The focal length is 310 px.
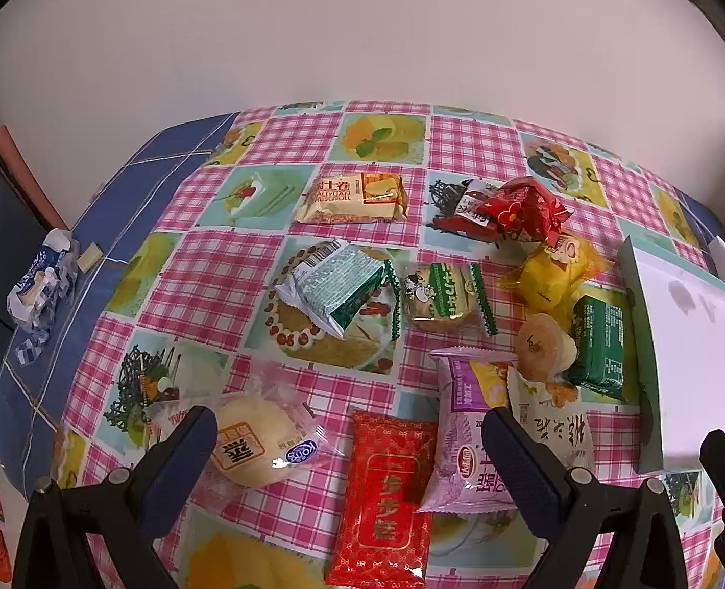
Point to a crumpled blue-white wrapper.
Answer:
(43, 284)

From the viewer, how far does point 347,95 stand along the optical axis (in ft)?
1.410

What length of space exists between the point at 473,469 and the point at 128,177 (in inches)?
25.21

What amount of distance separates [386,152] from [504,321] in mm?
245

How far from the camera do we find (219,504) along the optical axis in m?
0.162

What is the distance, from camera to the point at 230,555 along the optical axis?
140 millimetres

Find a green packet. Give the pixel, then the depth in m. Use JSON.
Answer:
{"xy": [598, 346], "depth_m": 0.182}

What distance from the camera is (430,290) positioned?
0.220m

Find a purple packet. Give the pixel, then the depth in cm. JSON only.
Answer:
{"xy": [466, 444], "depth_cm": 14.9}

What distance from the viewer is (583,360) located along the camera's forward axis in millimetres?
181

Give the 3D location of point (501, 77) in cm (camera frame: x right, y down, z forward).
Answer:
(20.4, -32.0, 34.4)

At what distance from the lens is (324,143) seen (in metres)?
0.378

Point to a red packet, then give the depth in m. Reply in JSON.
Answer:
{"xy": [383, 499], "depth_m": 0.155}

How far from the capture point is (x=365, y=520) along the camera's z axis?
0.486 feet

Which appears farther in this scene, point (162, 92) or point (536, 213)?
point (162, 92)

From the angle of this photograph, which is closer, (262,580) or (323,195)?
(262,580)

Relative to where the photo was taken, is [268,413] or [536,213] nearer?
[268,413]

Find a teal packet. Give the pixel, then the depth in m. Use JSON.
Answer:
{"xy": [339, 288], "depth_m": 0.220}

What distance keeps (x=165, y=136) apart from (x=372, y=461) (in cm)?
68.9

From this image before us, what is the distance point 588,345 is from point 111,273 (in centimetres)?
48.5

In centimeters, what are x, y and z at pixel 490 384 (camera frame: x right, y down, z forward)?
(7.6, 5.1, 16.7)

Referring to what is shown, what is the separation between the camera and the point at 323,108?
42.0 centimetres
